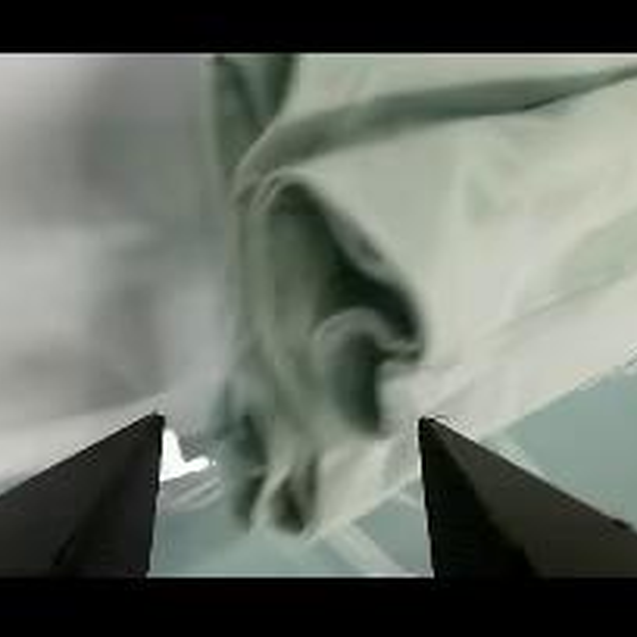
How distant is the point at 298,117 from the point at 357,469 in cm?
7.7

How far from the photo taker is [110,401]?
0.552 ft

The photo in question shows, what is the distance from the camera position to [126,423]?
0.563 feet

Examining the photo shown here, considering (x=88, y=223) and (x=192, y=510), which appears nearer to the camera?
(x=88, y=223)

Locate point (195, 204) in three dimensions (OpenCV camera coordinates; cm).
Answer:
(-2.7, -2.5, 16.2)

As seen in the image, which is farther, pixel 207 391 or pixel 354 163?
pixel 207 391

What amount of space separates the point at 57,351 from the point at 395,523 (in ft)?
0.455

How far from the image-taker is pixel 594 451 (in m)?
0.320

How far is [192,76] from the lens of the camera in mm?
151

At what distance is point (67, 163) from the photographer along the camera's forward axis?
142 mm

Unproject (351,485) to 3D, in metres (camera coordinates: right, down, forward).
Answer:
(0.007, 0.037, 0.167)

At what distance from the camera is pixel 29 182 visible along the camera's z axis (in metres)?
0.139

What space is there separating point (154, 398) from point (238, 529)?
55 mm

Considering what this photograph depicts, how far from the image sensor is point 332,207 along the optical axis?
127 mm

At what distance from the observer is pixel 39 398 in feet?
0.517

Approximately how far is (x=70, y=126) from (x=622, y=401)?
0.259 meters

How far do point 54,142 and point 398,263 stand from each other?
0.068m

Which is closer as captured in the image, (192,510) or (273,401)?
(273,401)

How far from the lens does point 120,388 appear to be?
169 mm

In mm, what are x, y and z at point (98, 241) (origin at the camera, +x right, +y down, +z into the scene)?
(-45, -16, 152)

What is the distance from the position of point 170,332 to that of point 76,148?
0.047 metres
